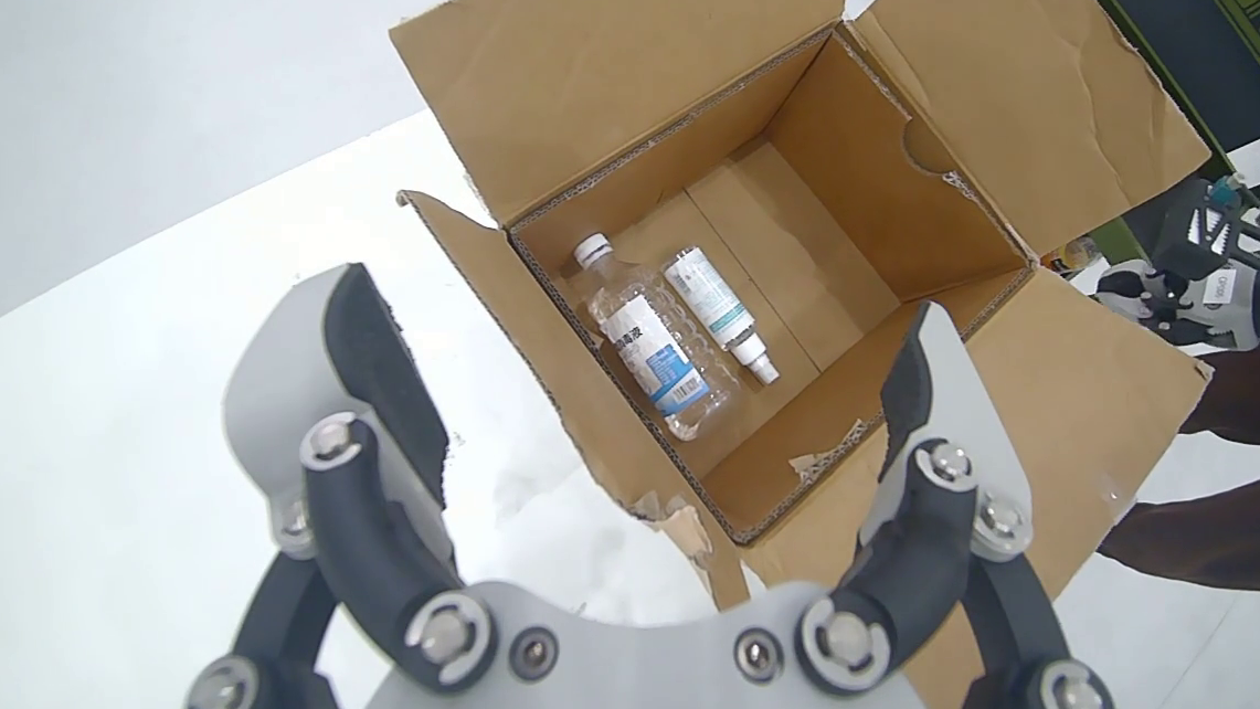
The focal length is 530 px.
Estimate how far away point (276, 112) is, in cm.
105.5
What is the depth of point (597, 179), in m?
0.340
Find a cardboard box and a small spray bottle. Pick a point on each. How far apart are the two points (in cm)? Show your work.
Cardboard box: at (881, 179), depth ≈ 45.0 cm
Small spray bottle: at (720, 314), depth ≈ 45.8 cm
Offset in the image plane ≈ 18.0 cm
Depth offset = 45.8 − 45.0 = 0.8 cm
Distance = √(offset in the image plane² + depth offset²) = √(18.0² + 0.8²) = 18.0 cm
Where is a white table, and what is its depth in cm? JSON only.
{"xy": [129, 356], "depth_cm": 39.5}
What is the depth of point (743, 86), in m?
0.376
